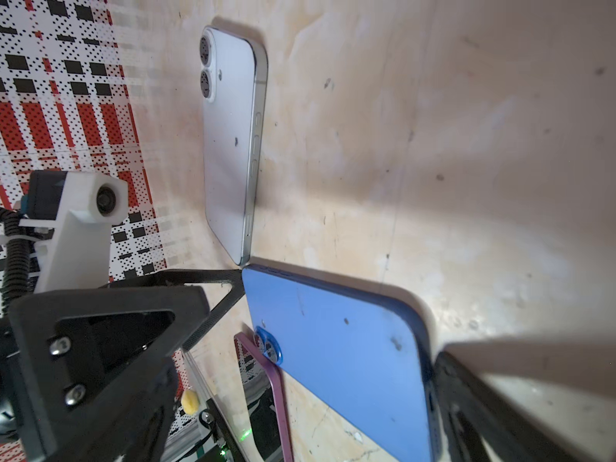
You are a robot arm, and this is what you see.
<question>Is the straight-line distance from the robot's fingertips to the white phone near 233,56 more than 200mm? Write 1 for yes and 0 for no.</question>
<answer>0</answer>
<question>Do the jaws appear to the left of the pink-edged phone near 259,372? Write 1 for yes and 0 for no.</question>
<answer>0</answer>
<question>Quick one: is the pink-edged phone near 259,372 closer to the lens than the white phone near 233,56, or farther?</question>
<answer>farther</answer>
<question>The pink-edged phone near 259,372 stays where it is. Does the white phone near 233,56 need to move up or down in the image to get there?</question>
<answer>down</answer>
